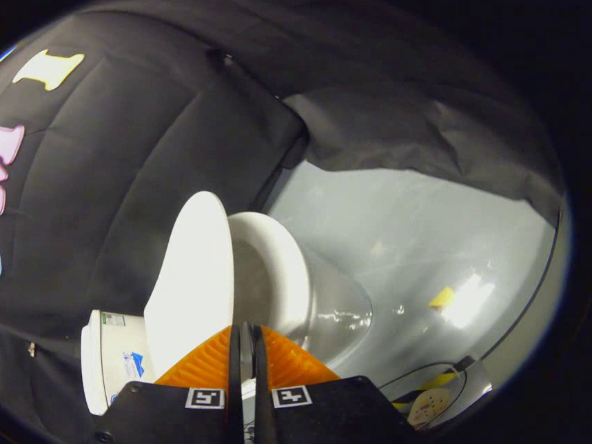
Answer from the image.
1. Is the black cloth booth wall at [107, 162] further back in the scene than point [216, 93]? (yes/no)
No
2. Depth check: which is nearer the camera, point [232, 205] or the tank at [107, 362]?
The tank at [107, 362] is nearer.
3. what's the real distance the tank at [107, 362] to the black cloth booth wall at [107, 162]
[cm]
Somewhere around 69.9 centimeters.
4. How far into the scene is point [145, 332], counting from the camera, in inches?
Depth: 17.5 inches.
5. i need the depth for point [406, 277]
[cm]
That's 52.7 centimeters.
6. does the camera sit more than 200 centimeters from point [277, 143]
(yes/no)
No
